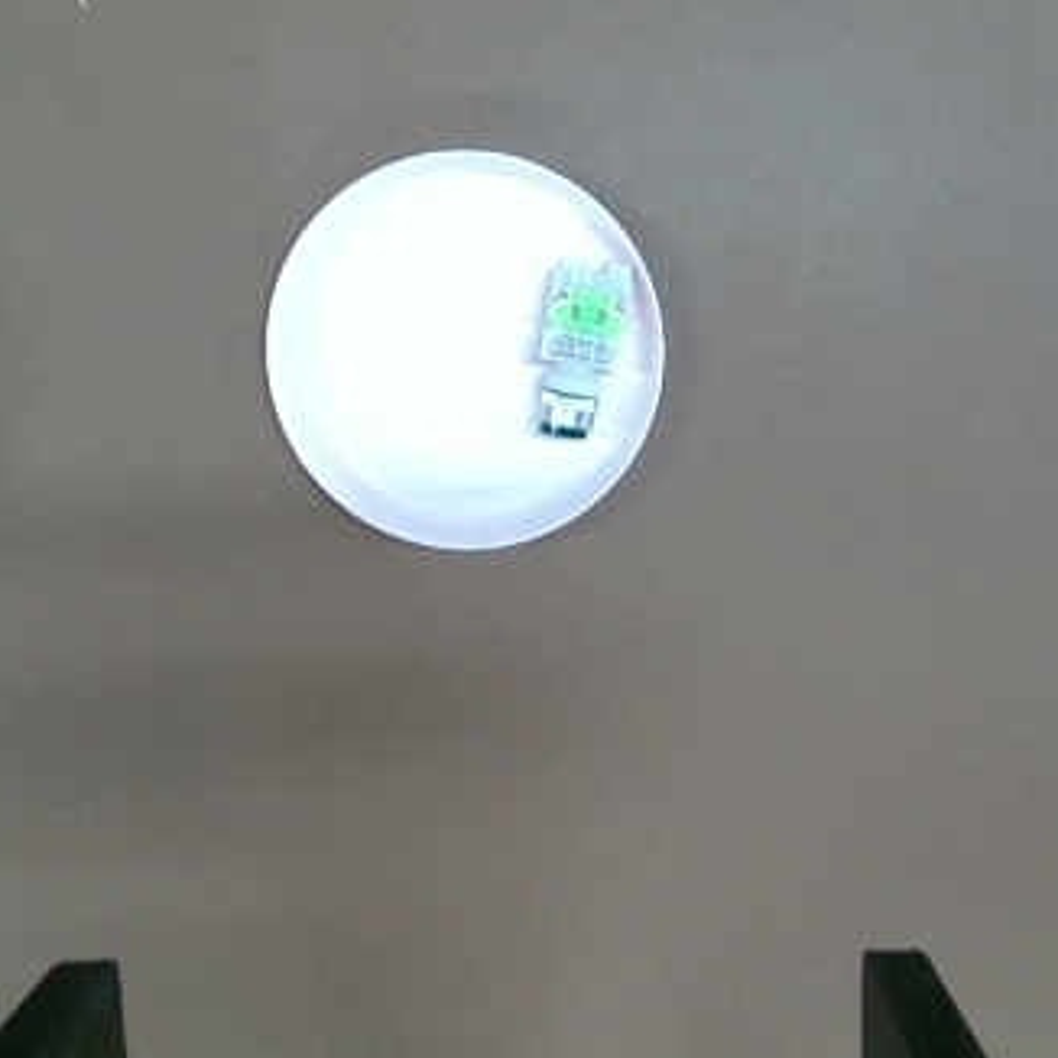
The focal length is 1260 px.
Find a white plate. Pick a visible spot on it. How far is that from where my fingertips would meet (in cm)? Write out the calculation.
Where the fingertips would meet: pixel (492, 978), depth ≈ 16.4 cm
White plate: pixel (413, 287), depth ≈ 58.9 cm
Ahead = object depth − fingertip depth = 58.9 − 16.4 = 42.5 cm
Right of the fingertips ≈ -6.5 cm
Down from the fingertips ≈ -16.9 cm
Distance = √(ahead² + right² + down²) = √(42.5² + (-6.5)² + (-16.9)²) = 46.2 cm
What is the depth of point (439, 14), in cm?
57.2
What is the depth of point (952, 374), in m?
0.605
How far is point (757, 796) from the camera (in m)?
0.640
